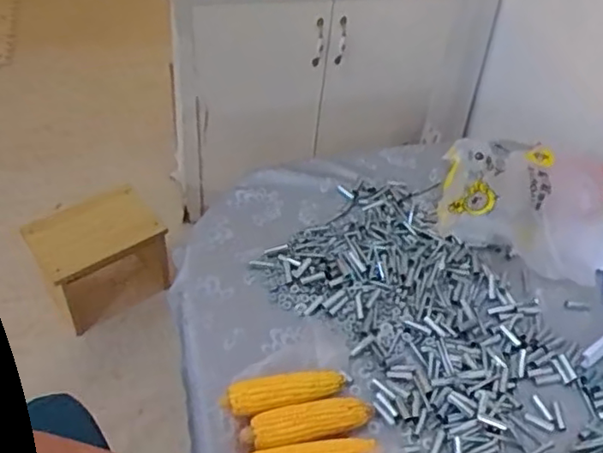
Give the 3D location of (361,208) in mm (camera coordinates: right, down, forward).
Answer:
(103, -30, 1055)

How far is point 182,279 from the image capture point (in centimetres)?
94.6

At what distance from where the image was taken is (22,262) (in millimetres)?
1877

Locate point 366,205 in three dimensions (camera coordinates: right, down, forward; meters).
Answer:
(0.113, -0.037, 1.061)

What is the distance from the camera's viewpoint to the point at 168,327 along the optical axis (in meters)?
1.692

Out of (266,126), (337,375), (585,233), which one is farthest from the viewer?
(266,126)

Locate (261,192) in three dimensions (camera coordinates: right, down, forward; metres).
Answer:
(-0.070, -0.060, 1.071)

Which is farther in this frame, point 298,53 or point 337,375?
point 298,53

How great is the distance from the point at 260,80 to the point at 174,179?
0.736 m

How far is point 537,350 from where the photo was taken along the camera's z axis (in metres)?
0.890

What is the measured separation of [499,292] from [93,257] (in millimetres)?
1012

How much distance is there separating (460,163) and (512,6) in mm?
688

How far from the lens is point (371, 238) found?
99.4 cm

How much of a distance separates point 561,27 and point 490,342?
923 millimetres

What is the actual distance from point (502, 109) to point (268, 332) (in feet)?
3.608

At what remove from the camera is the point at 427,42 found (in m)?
1.679

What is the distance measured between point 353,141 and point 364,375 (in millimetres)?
1183

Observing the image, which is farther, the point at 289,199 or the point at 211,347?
the point at 289,199

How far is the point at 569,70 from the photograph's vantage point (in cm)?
147.9

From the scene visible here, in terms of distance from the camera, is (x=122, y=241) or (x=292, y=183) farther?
(x=122, y=241)

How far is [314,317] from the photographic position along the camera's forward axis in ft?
2.944

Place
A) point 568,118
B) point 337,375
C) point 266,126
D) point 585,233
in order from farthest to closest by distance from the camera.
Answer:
point 266,126 > point 568,118 > point 585,233 > point 337,375

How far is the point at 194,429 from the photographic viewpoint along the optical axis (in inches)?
31.49
